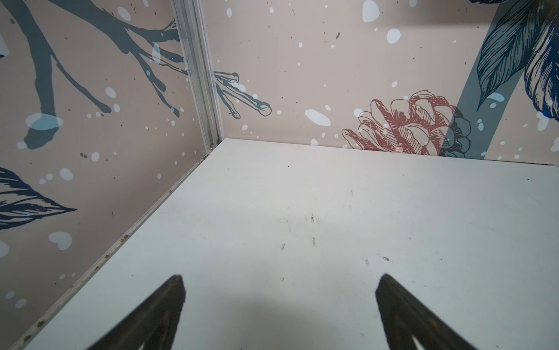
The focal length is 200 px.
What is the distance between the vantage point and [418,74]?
39.1cm

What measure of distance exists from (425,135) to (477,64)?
5.52 inches

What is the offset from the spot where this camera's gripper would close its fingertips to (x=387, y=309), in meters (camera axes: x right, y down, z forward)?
(0.047, 0.004, -0.010)

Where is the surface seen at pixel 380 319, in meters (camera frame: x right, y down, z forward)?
(0.094, 0.129, 0.182)

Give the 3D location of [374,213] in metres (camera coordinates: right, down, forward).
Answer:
(0.141, 0.058, 0.287)

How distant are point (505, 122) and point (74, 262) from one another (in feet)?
2.53

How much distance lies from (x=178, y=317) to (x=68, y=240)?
10.83 inches

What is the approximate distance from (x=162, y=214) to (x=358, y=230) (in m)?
0.28

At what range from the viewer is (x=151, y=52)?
34.4 centimetres

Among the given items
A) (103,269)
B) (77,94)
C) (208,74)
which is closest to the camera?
(103,269)

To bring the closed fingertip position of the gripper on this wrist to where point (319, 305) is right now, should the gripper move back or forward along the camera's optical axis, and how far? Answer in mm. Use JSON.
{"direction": "forward", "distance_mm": 98}

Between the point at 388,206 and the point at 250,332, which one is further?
the point at 388,206

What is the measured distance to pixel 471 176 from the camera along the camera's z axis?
1.157 feet

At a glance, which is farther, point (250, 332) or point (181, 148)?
point (181, 148)

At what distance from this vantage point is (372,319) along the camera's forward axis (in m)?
0.18

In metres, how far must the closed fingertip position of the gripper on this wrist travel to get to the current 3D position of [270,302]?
0.12

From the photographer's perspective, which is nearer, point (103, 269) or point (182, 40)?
point (103, 269)

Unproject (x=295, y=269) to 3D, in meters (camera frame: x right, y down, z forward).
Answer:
(0.020, 0.104, 0.222)

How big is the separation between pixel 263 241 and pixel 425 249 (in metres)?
0.20

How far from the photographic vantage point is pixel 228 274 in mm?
219

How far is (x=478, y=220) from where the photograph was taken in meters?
0.27

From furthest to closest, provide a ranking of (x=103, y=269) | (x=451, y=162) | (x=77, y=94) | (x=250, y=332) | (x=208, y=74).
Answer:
(x=208, y=74) → (x=451, y=162) → (x=77, y=94) → (x=103, y=269) → (x=250, y=332)

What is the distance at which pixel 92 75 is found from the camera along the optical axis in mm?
261

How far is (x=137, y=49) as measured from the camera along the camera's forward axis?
31.8 centimetres

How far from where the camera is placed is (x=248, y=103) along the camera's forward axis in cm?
48.5

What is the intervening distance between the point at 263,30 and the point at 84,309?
1.563 ft

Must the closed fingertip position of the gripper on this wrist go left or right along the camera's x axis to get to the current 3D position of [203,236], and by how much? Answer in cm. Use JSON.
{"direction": "left", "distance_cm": 9.8}
